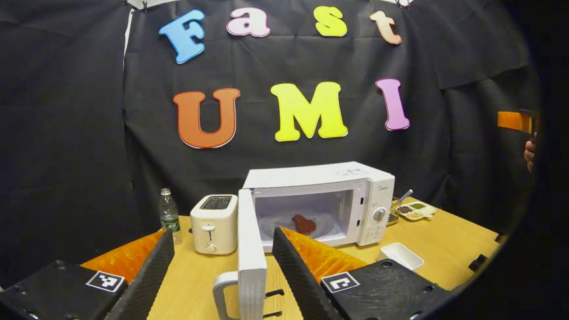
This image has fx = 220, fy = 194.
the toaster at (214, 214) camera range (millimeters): 519
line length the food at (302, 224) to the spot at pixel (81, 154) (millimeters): 861
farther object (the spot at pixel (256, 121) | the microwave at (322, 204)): spot at pixel (256, 121)
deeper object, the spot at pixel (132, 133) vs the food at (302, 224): spot at pixel (132, 133)
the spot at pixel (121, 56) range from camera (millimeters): 675
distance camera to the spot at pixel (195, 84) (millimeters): 871
